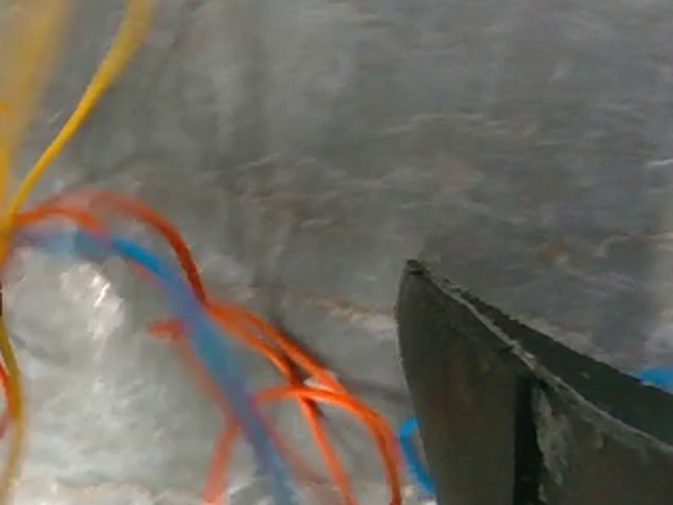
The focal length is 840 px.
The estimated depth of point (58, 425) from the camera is 17.4 cm.
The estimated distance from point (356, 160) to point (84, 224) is 5.6 cm.
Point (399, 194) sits 15.3 cm from the camera.
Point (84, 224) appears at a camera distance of 16.3 cm.
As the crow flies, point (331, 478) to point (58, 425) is 5.8 cm.
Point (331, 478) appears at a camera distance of 16.8 cm.
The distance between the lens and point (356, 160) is 15.3 cm.
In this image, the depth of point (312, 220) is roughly 15.6 cm.
